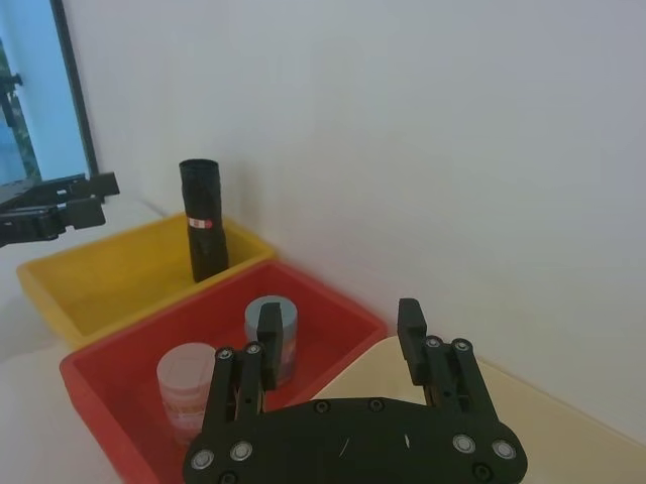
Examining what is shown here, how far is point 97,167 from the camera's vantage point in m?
0.890

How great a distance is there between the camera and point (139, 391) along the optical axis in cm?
37.8

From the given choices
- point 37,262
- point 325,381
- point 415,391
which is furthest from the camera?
point 37,262

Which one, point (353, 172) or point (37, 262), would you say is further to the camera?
point (37, 262)

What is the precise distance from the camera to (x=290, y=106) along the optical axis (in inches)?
16.33

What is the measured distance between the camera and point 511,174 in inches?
11.22

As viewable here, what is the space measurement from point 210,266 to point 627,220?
0.428m

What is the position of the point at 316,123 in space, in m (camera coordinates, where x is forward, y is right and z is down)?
(0.398, -0.008, -0.119)

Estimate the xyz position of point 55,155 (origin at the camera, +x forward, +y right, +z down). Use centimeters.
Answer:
(123.0, -84.5, -26.9)

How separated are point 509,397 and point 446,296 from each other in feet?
0.312

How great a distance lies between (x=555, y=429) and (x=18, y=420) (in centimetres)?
45.4

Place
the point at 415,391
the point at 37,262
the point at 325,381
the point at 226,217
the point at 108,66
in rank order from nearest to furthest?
the point at 325,381
the point at 415,391
the point at 37,262
the point at 226,217
the point at 108,66

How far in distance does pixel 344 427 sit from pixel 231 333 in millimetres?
365

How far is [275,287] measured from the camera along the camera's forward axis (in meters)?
0.471

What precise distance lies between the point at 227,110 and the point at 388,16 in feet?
0.817

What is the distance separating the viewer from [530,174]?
0.906 ft

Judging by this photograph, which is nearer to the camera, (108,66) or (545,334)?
(545,334)

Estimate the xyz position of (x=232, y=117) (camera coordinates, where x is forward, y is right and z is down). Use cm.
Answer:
(48.7, -11.3, -15.3)

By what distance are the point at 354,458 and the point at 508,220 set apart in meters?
0.248

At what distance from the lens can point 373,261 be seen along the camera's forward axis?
1.330 feet

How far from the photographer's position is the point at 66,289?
0.480 meters

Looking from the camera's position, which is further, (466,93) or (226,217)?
(226,217)

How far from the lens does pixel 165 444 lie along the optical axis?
1.103 feet
